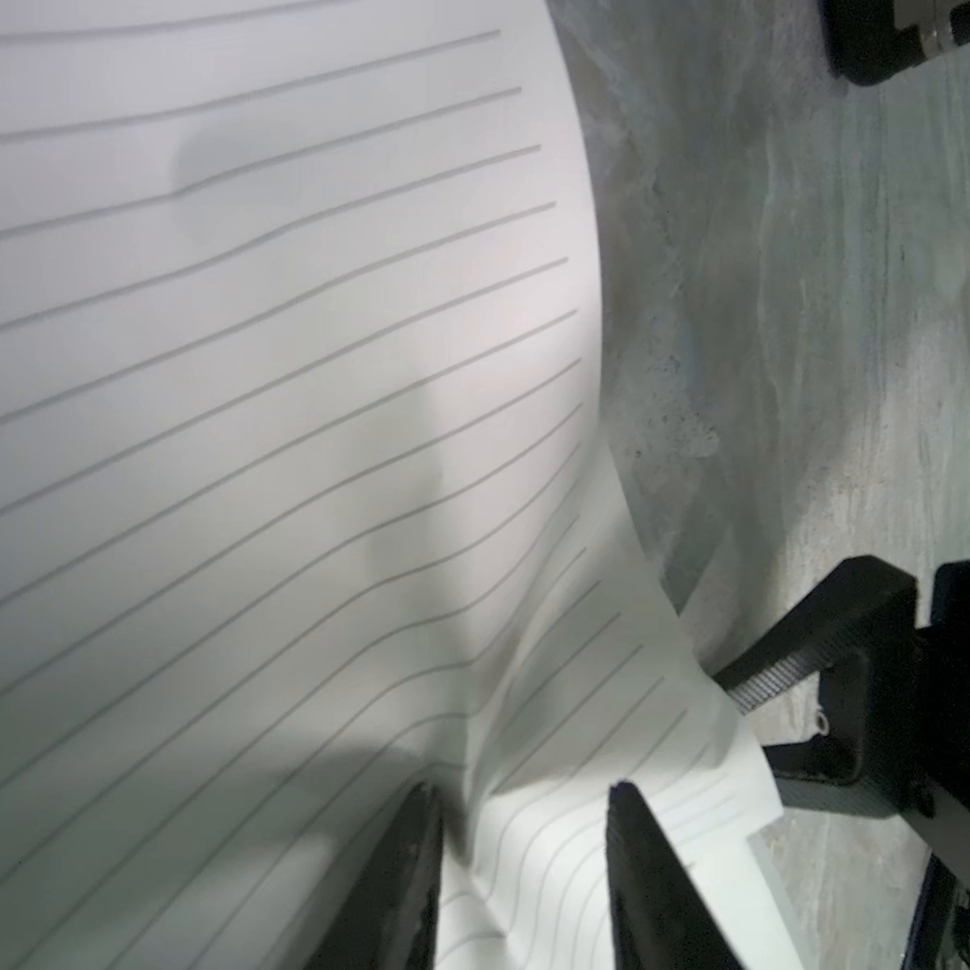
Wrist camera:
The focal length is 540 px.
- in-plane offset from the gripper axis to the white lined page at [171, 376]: left by 4.4 cm; up by 6.9 cm
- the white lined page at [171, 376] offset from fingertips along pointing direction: 0.5 cm
